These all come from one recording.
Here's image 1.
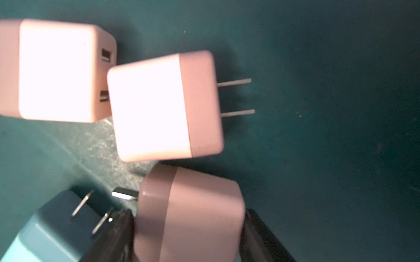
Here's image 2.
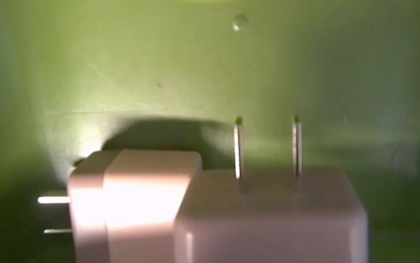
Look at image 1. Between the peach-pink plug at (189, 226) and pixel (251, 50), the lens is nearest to the peach-pink plug at (189, 226).
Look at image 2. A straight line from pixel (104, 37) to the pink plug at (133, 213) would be 2.6 inches long.
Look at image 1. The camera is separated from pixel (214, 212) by 3.4 inches.
